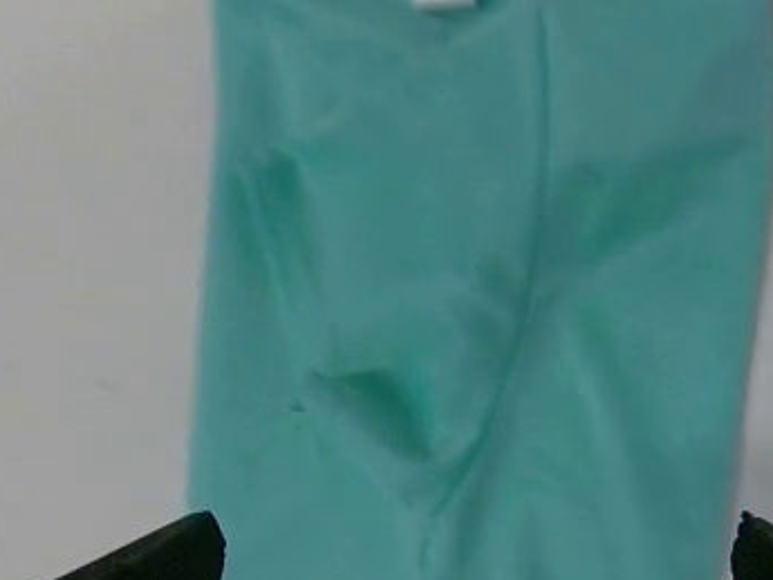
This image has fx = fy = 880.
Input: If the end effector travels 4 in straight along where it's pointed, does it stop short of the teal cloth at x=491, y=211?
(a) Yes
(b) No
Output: a
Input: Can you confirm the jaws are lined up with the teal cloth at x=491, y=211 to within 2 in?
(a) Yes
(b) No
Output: b
